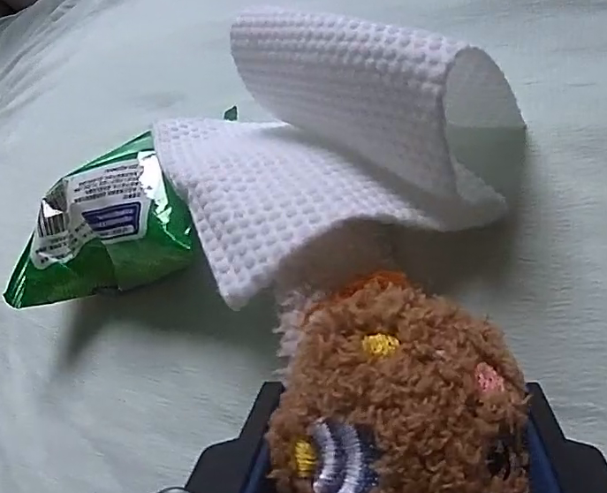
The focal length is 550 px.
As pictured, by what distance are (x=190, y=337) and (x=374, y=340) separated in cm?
9.6

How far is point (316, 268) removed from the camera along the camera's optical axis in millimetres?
129

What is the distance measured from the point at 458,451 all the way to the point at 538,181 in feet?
0.286

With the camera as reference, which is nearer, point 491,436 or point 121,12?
point 491,436

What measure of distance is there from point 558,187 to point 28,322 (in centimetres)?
24.0

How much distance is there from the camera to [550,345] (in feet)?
0.381

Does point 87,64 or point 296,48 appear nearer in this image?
point 296,48

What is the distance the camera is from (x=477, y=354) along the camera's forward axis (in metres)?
0.095

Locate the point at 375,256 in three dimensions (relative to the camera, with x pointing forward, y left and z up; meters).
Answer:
(0.132, -0.017, -0.002)

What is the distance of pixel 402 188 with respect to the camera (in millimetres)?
137

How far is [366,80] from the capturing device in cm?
13.5

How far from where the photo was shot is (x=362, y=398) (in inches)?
3.61

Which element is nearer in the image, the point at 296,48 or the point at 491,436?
the point at 491,436

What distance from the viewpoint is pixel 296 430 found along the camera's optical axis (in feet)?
0.312

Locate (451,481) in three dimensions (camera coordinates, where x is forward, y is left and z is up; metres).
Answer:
(0.082, -0.024, -0.039)

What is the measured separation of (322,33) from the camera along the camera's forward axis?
14.4 cm

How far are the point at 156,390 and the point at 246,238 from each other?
73 mm
